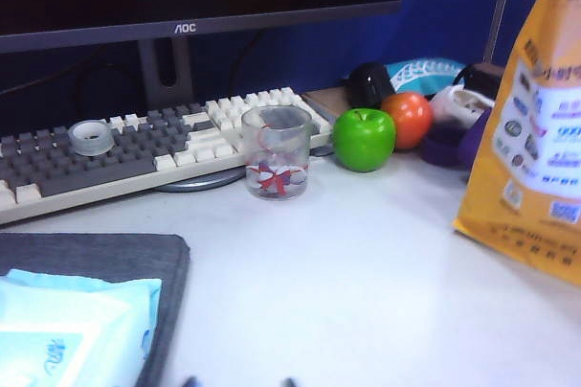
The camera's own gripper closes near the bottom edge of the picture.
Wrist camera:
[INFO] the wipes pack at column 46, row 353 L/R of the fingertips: Left
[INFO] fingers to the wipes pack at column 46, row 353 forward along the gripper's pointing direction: 106 millimetres
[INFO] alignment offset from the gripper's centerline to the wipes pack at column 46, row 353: Left: 122 millimetres, down: 107 millimetres
